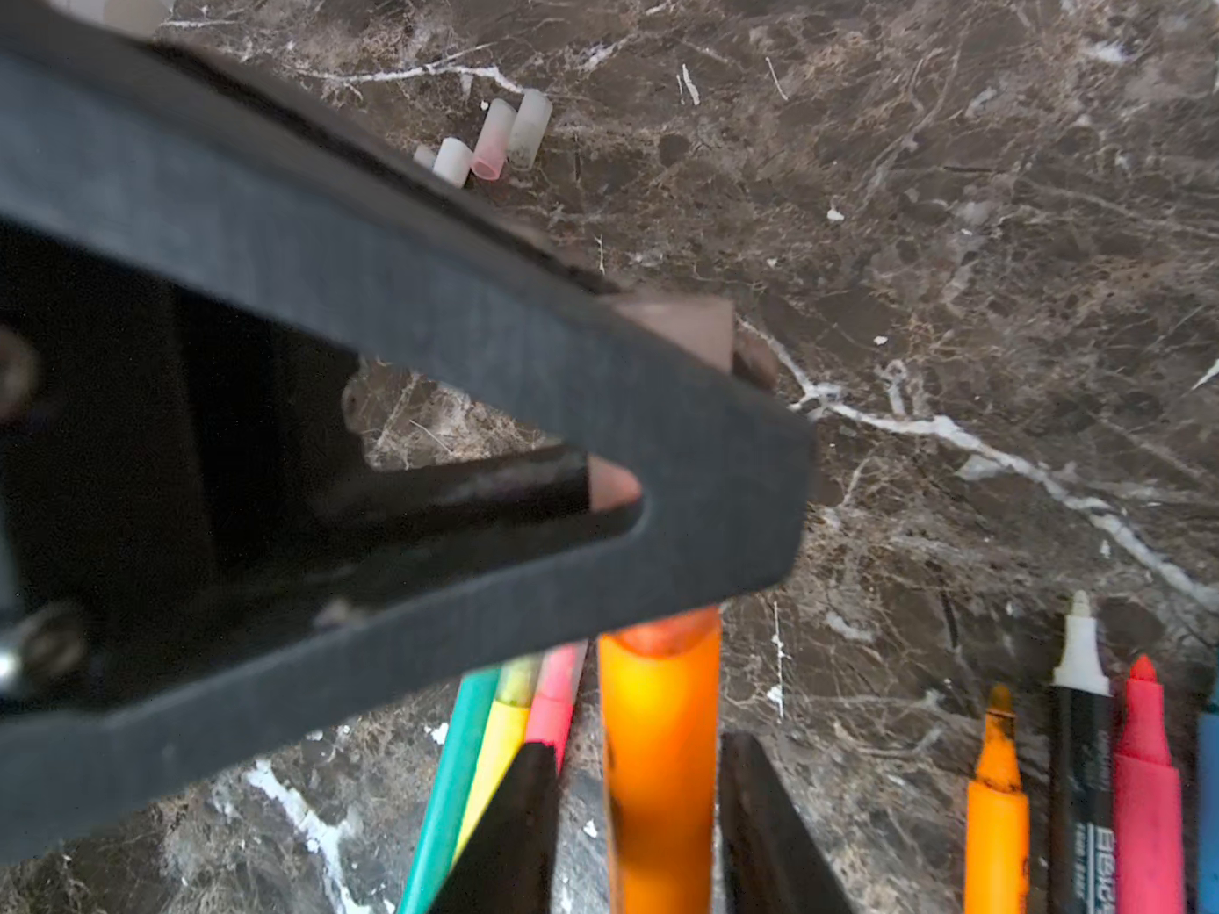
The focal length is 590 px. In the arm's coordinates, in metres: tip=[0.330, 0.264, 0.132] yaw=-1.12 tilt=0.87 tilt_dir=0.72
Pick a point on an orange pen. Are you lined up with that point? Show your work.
Orange pen: at (657, 842)
Going straight down, the gripper lands at: (639, 771)
Gap right in the image ≈ 0.007 m
Gap up in the image ≈ -0.007 m
Image right, in the arm's axes = (cos(yaw), sin(yaw)) = (cos(-1.12), sin(-1.12)) = (0.436, -0.900)
Image up, in the arm's axes = (-sin(yaw), cos(yaw)) = (0.900, 0.436)
Move = gap right · image right + gap up · image up = 0.007 · (0.436, -0.900) + (-0.007) · (0.900, 0.436) = (-0.003, -0.009) m
Goal = tip + move = (0.330, 0.264) + (-0.003, -0.009) = (0.327, 0.255) m
Length of the move = √((-0.003)² + (-0.009)²) = 0.009 m
Lined up (within 0.02 m)? 0.009 < 0.02, so yes
